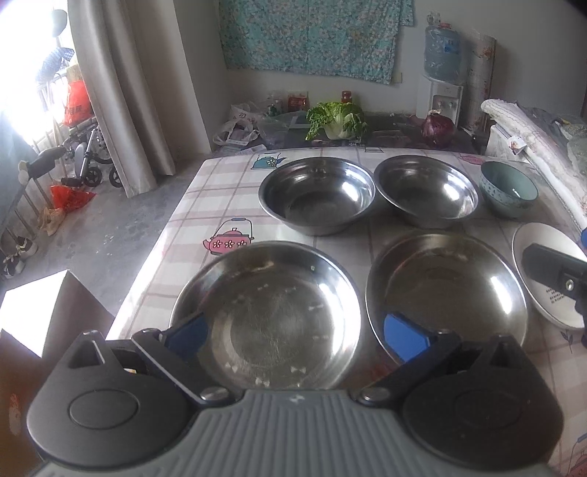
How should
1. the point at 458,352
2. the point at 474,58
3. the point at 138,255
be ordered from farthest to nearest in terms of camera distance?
the point at 474,58
the point at 138,255
the point at 458,352

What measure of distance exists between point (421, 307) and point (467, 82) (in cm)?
206.0

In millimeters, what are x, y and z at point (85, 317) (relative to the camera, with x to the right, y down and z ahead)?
(-529, 170, 522)

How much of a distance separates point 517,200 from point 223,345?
421mm

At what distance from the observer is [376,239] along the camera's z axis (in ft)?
1.065

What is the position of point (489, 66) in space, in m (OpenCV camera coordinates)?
(1.388, -1.312, 1.235)

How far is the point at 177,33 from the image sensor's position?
104.4cm

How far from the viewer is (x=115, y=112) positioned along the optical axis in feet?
3.470

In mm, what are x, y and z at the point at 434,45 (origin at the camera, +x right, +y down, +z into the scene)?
(914, -1349, 1248)

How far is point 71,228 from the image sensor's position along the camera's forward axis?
1.276 m

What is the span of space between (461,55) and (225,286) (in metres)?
2.077

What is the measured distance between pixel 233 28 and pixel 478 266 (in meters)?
2.081

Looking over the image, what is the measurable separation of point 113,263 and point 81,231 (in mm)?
504

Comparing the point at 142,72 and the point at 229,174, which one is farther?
the point at 142,72

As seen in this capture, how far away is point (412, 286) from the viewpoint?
0.901 ft

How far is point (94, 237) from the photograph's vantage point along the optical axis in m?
1.165

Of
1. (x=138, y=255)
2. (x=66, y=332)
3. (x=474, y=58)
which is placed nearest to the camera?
(x=66, y=332)

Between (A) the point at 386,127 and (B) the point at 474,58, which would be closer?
(A) the point at 386,127

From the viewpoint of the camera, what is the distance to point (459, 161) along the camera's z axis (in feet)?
1.368

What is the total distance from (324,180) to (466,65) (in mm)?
1905

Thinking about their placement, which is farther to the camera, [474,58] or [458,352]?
[474,58]

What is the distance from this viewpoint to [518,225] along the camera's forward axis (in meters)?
0.311

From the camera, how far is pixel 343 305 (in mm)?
252
